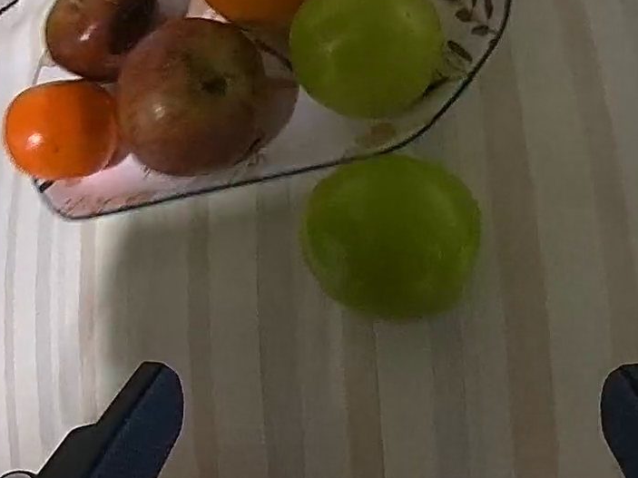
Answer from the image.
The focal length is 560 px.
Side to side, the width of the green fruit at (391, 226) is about six centimetres.
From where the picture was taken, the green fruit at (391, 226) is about seventeen centimetres away.
